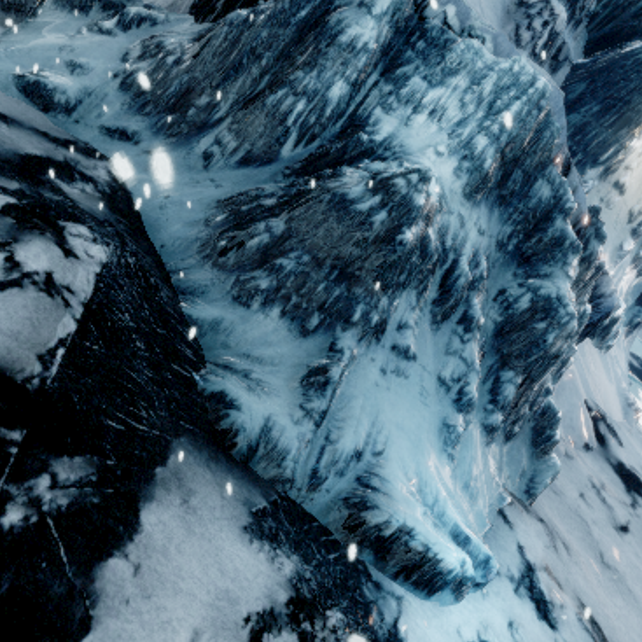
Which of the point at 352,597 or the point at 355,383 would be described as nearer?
the point at 352,597

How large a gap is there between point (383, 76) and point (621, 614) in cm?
1169

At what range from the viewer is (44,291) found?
5245 mm

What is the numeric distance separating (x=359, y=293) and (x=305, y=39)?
4.43 meters

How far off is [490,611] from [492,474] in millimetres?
2870

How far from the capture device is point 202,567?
4970mm

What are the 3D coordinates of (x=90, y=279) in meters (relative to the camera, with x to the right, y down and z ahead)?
(-2.41, -0.42, 5.71)

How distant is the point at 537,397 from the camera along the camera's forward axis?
40.2ft

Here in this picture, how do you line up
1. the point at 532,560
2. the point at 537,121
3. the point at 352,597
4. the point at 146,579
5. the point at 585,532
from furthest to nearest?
the point at 585,532
the point at 537,121
the point at 532,560
the point at 352,597
the point at 146,579

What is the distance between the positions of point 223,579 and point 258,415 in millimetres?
2294

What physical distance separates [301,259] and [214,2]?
5654 mm

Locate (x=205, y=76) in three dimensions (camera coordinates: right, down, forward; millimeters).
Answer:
(-2024, -4032, 10106)

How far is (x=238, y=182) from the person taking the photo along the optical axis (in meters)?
9.67

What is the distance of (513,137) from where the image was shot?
10865mm

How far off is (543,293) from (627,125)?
13.6 m

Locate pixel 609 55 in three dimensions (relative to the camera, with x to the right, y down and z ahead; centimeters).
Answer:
(962, -875, 2233)

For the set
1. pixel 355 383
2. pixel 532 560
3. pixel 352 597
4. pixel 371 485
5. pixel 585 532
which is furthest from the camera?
pixel 585 532

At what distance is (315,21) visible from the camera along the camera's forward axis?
33.6 feet

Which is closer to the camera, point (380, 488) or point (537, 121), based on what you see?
point (380, 488)

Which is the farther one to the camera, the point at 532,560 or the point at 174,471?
the point at 532,560

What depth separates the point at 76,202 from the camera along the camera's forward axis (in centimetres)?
715

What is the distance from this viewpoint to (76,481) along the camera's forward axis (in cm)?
455

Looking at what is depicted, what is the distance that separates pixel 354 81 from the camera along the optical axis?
10244 millimetres
